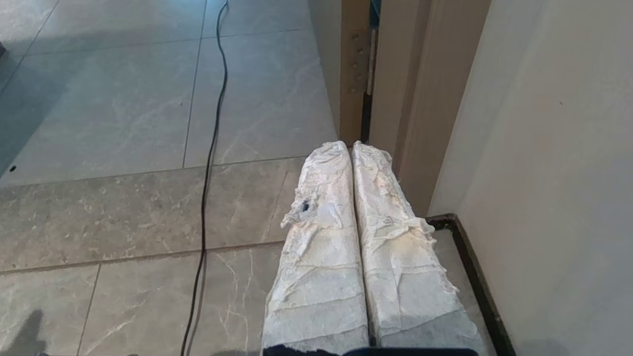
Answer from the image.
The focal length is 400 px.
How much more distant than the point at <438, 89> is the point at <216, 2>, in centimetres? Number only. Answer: 98.6
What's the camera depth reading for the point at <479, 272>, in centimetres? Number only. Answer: 81.4
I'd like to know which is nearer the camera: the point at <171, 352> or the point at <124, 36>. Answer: point at <171, 352>
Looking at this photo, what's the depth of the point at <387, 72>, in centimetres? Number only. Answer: 70.9
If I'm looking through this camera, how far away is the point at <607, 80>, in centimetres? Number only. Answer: 45.8
